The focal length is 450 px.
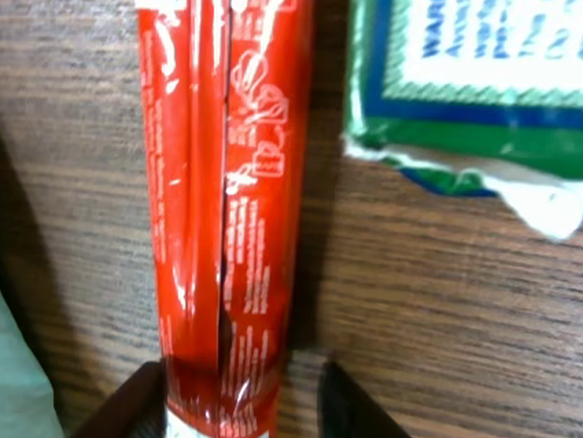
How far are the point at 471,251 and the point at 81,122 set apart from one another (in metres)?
0.077

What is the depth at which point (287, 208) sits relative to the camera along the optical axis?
0.072 meters

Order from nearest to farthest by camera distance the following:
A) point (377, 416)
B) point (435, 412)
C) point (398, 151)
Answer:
point (398, 151)
point (377, 416)
point (435, 412)

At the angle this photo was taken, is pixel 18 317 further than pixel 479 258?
Yes

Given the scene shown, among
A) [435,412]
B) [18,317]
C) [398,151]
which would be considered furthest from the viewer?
[18,317]

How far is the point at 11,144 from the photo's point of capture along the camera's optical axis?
93 mm

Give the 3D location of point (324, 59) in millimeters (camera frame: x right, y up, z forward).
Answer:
(5, 25, 71)

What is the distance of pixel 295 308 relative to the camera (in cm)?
9.1

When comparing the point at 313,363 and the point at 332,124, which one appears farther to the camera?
the point at 313,363

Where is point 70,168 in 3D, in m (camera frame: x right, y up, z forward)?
(-0.048, 0.011, 0.091)

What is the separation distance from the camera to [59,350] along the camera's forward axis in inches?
4.58

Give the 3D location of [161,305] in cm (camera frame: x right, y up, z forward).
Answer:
(-2.5, -1.7, 8.4)

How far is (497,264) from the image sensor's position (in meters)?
0.077

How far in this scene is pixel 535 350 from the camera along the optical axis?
82mm

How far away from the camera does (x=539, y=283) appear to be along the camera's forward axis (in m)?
0.077

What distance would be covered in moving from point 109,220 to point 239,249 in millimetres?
39

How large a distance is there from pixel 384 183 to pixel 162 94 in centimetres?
3.9

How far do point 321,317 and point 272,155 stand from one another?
1.51 inches

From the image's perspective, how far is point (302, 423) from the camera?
103 mm

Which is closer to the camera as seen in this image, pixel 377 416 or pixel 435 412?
pixel 377 416

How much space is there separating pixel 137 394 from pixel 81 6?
0.070 metres

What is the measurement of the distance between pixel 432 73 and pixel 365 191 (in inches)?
1.56

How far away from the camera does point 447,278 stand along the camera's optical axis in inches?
3.16
